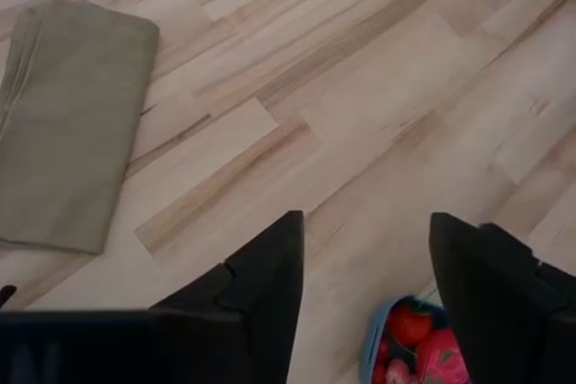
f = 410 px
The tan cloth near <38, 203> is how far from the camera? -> Roughly 0.350 metres.
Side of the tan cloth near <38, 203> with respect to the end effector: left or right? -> Left.
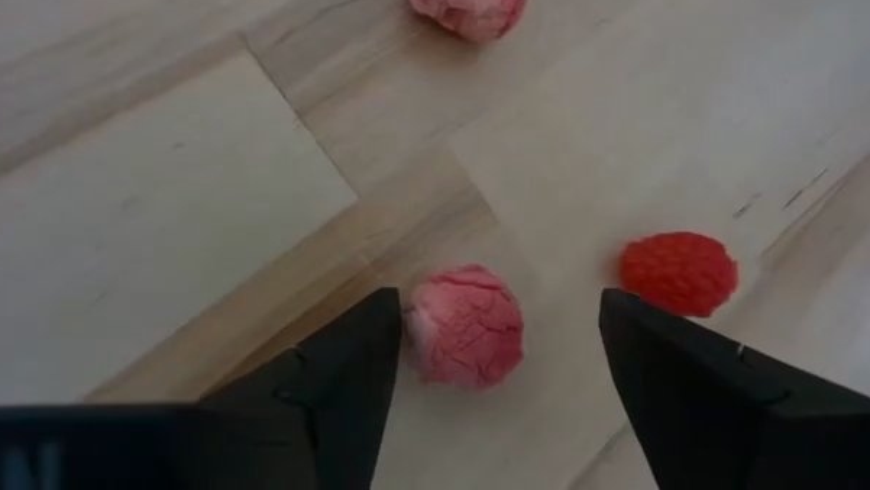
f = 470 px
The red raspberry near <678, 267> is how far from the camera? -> Roughly 0.121 metres.
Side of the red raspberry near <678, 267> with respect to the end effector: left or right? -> Right.
